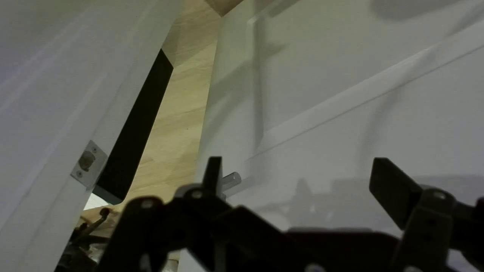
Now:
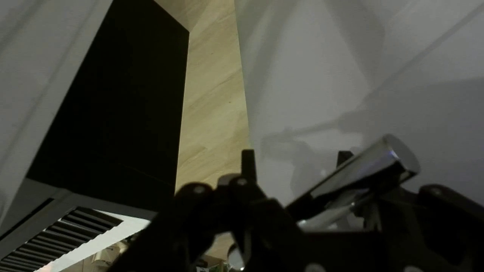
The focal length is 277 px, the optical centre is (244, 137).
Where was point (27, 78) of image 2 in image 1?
[118, 116]
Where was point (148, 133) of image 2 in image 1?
[125, 140]
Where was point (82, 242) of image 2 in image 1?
hidden
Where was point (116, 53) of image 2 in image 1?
hidden
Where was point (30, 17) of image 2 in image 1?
[123, 90]
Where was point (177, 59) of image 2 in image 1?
[159, 91]
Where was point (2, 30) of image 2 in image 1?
[116, 96]
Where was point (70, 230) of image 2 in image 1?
hidden
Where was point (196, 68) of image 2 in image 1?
[169, 95]
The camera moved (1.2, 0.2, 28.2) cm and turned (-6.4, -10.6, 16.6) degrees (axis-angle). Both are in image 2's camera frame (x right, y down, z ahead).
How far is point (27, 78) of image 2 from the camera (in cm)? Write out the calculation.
Match in image 1: (118, 116)
Lens distortion: small
Corrected for the turn = (118, 116) rotated by (6.4, 10.6, -16.6) degrees = (169, 115)
Disparity in x = 169 − 27 = 142 px
Pixels from centre = 169 − 244 = -75 px
Depth = (focal length × move right − pixels from centre × move ahead) ÷ disparity = (277 × 1.2 − (-75) × 28.2) ÷ 142 = (332.4 − (-2115)) ÷ 142 = 2447.4 ÷ 142 = 17.2 cm
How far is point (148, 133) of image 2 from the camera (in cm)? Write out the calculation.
Match in image 1: (125, 140)
Lens distortion: small
Corrected for the turn = (125, 140) rotated by (6.4, 10.6, -16.6) degrees = (182, 135)
Disparity in x = 182 − 148 = 34 px
Pixels from centre = 182 − 244 = -62 px
Depth = (focal length × move right − pixels from centre × move ahead) ÷ disparity = (277 × 1.2 − (-62) × 28.2) ÷ 34 = (332.4 − (-1748.4)) ÷ 34 = 2080.8 ÷ 34 = 61.2 cm
